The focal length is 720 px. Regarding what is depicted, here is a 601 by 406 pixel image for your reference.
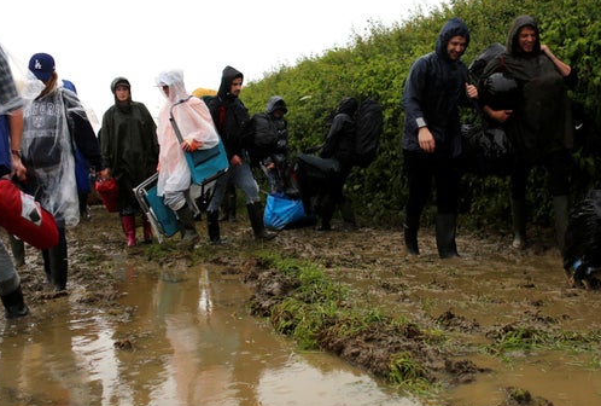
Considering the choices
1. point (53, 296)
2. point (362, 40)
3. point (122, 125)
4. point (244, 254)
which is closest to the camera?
point (53, 296)

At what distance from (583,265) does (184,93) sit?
198 inches

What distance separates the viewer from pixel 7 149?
5.19 meters

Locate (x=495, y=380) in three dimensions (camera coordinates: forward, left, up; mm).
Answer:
(3258, -890, -804)

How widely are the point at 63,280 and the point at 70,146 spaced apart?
1174 mm

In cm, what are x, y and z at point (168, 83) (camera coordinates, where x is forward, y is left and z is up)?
(828, 150, 136)

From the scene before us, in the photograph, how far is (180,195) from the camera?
27.3ft

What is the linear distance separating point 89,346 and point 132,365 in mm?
615

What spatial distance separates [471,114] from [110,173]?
15.1 feet

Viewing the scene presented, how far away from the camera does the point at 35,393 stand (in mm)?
3644

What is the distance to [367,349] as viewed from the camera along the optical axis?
12.2 feet

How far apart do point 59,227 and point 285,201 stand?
417cm

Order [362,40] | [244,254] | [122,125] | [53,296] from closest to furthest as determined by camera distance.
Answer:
[53,296] < [244,254] < [122,125] < [362,40]

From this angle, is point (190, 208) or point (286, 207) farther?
point (286, 207)

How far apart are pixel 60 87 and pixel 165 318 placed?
270 centimetres

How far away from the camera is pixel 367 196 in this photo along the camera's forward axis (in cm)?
1034

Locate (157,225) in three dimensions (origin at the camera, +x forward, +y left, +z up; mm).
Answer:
(8732, 1690, -259)

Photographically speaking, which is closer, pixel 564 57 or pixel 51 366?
pixel 51 366

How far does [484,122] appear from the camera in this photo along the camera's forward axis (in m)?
7.08

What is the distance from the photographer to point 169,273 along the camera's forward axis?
23.0 ft

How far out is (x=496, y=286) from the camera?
17.7 ft

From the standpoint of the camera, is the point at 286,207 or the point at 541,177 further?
the point at 286,207

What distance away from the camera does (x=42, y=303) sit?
237 inches
